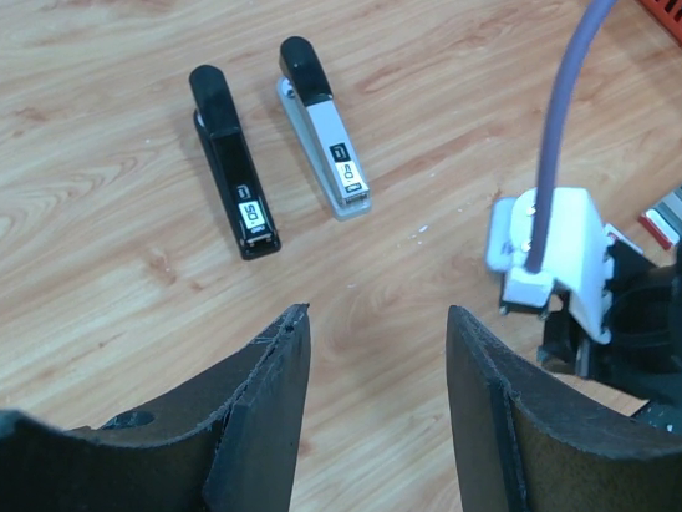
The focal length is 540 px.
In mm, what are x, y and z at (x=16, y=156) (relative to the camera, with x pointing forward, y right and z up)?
(451, -260, 80)

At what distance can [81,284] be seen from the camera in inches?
16.24

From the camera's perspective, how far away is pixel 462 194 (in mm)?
464

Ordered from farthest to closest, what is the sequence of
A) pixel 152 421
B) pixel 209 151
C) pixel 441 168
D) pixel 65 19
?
pixel 65 19 > pixel 441 168 > pixel 209 151 > pixel 152 421

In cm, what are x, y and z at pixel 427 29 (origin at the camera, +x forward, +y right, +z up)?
(53.6, 8.8, 22.9)

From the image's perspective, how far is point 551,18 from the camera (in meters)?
0.557

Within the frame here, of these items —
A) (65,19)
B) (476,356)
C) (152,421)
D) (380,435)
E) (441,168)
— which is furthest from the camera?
(65,19)

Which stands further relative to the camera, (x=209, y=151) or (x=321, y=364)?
(x=209, y=151)

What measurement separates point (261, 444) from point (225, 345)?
1.068 ft

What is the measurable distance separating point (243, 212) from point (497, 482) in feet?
1.118

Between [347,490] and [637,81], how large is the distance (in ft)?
1.586

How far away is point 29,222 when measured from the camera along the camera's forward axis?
16.92 inches

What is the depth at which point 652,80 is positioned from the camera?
53.2 cm

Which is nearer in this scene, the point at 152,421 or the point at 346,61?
the point at 152,421

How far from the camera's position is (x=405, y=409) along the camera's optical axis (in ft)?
1.278

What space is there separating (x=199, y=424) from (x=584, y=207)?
220 millimetres

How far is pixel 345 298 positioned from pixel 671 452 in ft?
1.256

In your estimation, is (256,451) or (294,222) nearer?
(256,451)

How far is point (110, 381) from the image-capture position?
1.268 ft

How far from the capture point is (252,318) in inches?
16.15

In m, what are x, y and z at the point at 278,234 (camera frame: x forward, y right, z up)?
(0.427, -0.048, 0.017)

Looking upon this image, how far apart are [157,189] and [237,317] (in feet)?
0.417

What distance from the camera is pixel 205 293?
0.416 metres
